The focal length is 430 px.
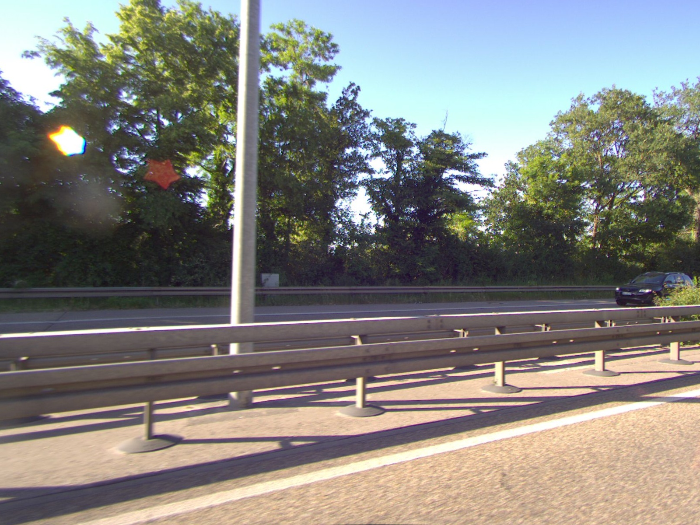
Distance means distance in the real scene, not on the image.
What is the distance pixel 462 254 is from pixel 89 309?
72.8 ft

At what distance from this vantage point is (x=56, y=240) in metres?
17.3

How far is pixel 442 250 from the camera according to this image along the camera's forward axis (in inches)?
1039

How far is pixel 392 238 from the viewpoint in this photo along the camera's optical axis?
25.1m

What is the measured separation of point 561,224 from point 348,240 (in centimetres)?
1563

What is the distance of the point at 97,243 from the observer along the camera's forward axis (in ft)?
59.2

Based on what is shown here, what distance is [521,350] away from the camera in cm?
512

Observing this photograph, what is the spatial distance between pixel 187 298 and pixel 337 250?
8062 mm

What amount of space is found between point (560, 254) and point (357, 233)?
53.2 ft

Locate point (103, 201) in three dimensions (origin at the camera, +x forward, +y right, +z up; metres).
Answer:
(17.03, -9.29, 2.21)

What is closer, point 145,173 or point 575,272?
point 145,173

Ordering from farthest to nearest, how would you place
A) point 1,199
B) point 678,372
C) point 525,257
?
point 525,257 → point 1,199 → point 678,372

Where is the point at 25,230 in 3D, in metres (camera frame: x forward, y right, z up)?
(16.69, -11.84, 1.11)

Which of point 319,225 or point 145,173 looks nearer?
point 145,173

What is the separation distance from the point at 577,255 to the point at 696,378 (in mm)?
28875

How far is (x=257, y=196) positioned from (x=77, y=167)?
7194mm

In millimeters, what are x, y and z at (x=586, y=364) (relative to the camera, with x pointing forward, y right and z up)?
(6721, 3834, -1588)

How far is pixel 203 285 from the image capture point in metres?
17.1

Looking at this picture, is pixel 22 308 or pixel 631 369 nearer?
pixel 631 369

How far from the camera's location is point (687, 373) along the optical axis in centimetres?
569

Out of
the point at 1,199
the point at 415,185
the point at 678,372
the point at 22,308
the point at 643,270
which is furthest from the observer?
the point at 643,270

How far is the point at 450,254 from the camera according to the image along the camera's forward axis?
26306 millimetres

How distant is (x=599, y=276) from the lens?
31786mm
